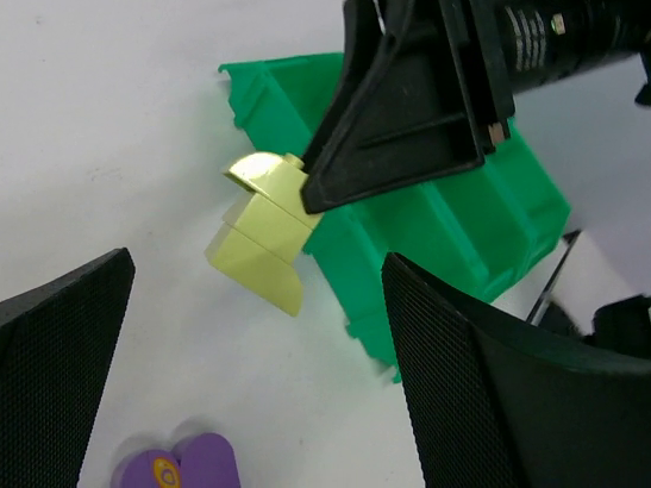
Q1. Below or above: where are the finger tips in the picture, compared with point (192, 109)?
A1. The finger tips appear below point (192, 109) in the picture.

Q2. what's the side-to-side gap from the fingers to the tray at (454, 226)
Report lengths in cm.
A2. Looks like 18.1 centimeters to the right.

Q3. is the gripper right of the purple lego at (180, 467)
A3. yes

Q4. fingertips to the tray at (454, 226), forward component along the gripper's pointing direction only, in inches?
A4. Around 7.7 inches to go.

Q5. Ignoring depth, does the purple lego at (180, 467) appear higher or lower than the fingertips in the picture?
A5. In the picture, the purple lego at (180, 467) appears lower than the fingertips.

